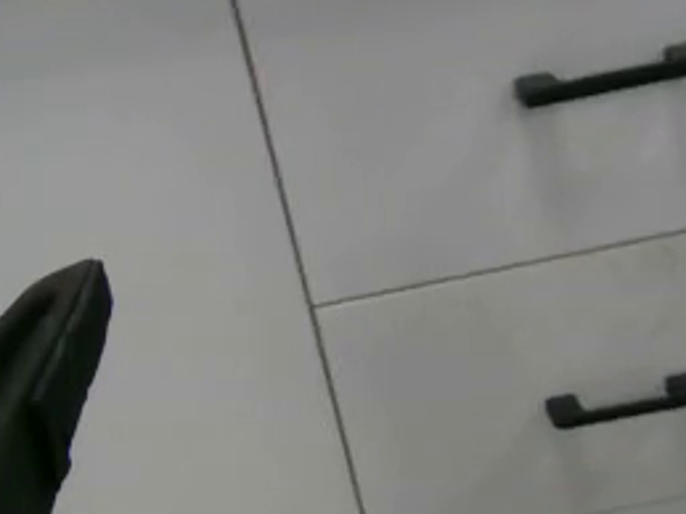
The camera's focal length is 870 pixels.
depth at the surface at (x=67, y=99) - 45.4 cm
the surface at (x=435, y=194) vs the surface at (x=75, y=300) depth delta - 37.4 cm
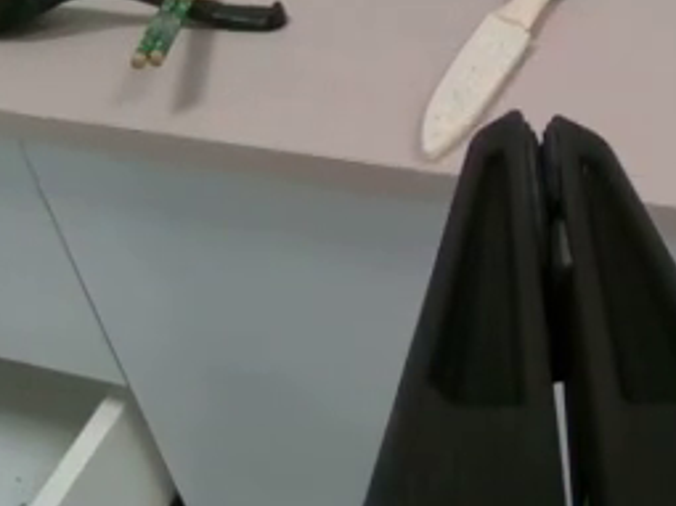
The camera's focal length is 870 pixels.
depth at the surface at (x=279, y=327) - 48.7 cm
the surface at (x=131, y=200) vs the surface at (x=322, y=123) depth delta - 6.1 cm
